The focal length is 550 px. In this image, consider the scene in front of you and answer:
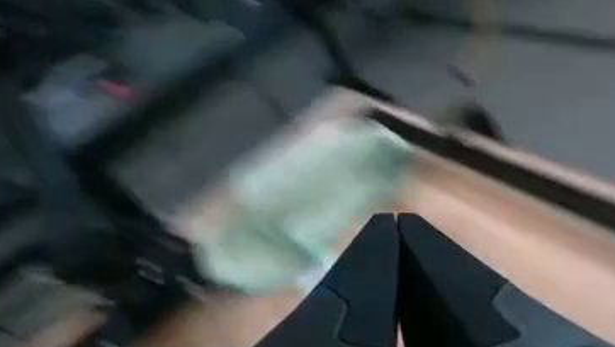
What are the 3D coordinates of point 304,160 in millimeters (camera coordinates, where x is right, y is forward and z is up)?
(-2, 669, 16)

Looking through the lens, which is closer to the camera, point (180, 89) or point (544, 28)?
point (180, 89)

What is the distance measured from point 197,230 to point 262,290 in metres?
0.17

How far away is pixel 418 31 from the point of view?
2914 millimetres

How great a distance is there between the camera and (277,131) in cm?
271.6

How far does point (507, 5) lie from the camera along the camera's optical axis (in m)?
2.66

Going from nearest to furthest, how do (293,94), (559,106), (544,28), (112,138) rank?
(112,138)
(559,106)
(544,28)
(293,94)

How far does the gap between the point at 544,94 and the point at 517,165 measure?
5.270ft

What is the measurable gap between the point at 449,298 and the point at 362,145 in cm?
58.2

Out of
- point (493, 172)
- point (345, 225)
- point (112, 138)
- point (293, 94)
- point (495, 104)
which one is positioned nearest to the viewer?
point (493, 172)

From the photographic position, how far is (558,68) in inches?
81.36

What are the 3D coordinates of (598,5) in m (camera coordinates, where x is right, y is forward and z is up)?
(1.261, 2.255, 0.723)

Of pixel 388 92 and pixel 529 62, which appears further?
pixel 388 92

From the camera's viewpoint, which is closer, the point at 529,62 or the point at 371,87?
the point at 529,62

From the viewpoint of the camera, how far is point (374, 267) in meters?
0.08

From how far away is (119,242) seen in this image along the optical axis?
0.62 metres

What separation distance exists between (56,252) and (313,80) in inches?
96.81

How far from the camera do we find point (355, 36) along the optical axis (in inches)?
127.79

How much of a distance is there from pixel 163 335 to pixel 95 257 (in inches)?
4.84

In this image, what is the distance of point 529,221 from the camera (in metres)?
0.51

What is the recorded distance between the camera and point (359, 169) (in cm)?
65.1

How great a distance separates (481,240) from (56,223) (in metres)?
0.43

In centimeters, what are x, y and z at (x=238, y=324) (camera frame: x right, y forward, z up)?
(-7.2, 60.0, -15.9)
